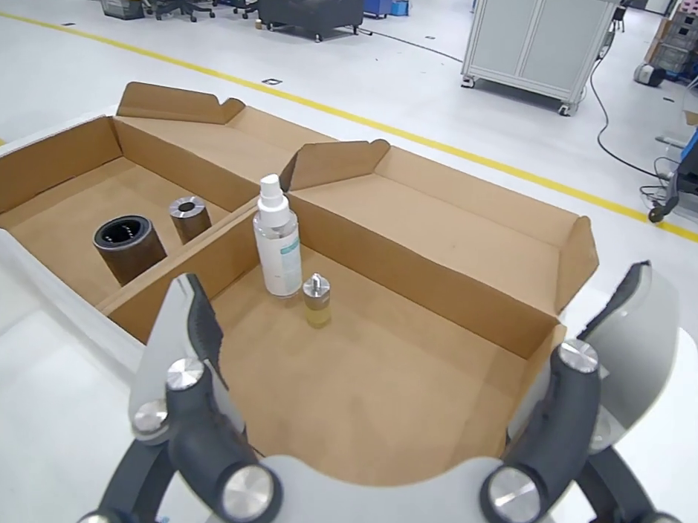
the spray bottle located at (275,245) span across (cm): 4.0
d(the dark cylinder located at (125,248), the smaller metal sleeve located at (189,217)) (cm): 8.0
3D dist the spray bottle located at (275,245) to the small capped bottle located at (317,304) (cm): 6.9
